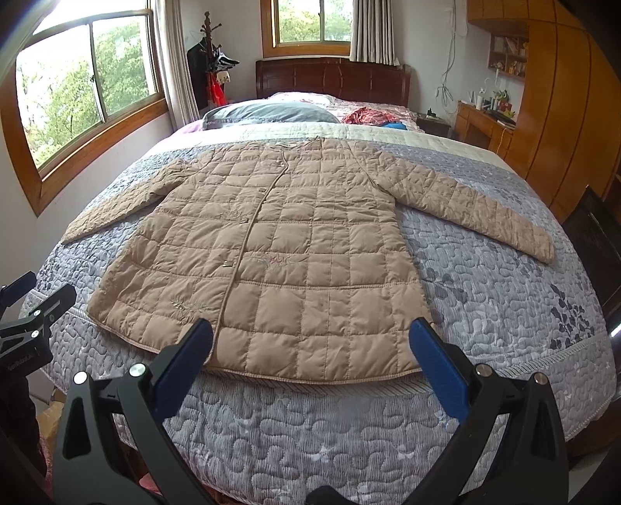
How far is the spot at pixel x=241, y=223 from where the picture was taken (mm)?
371
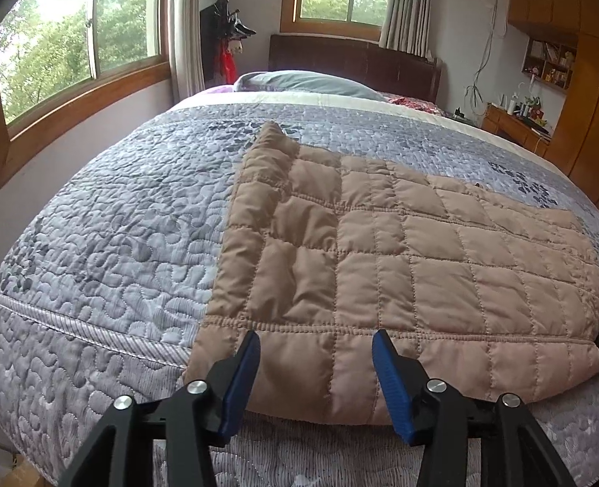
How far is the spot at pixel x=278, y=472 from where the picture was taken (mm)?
112
